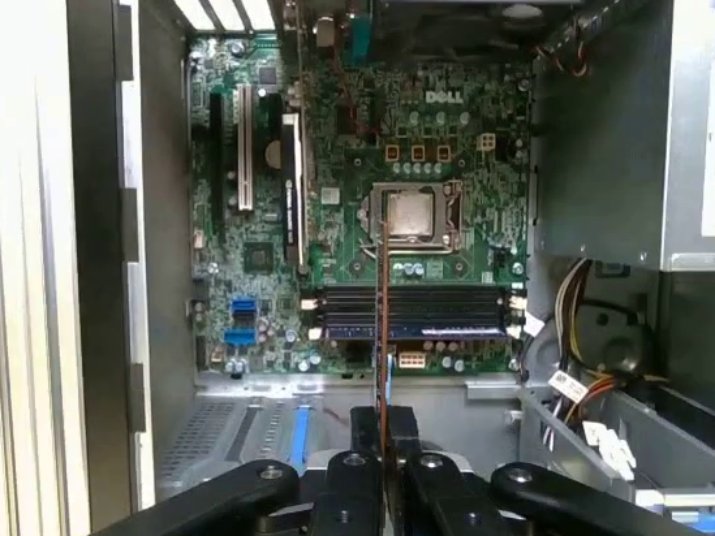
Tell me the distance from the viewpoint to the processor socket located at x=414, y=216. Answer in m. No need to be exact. Depth: 0.37 metres.
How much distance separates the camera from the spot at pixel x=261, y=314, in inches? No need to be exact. That's 15 inches.
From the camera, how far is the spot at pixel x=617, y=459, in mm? Roughly 277 millimetres from the viewpoint.
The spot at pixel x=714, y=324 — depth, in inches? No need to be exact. Estimated at 13 inches.
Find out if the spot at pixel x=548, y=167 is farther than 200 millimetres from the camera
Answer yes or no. yes
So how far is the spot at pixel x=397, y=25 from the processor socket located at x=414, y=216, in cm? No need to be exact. Estimated: 14 centimetres.
